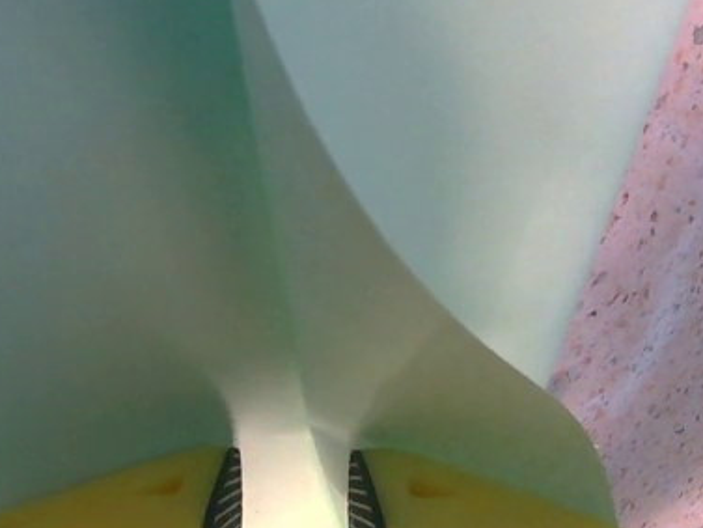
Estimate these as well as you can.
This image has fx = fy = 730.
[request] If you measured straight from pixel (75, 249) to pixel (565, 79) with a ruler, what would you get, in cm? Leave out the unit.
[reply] 6.8
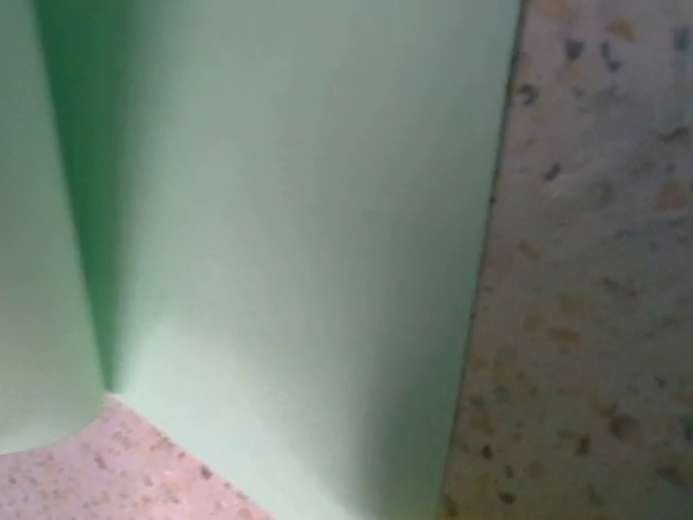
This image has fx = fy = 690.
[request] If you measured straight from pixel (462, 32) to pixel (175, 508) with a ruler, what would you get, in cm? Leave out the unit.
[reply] 11.2
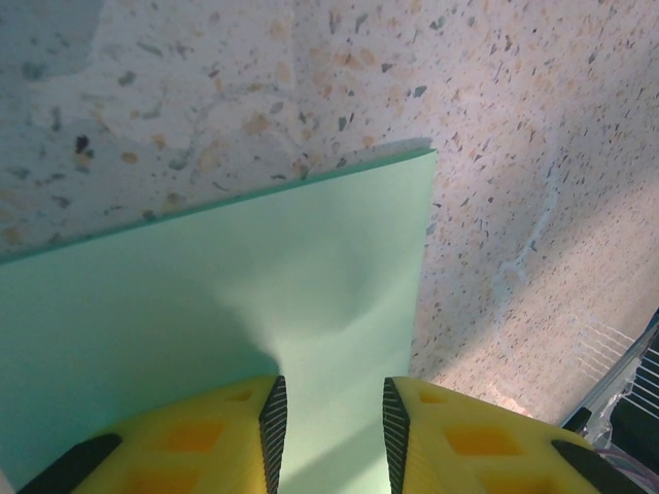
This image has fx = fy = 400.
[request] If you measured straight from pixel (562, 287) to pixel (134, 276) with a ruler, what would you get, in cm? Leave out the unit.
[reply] 21.3
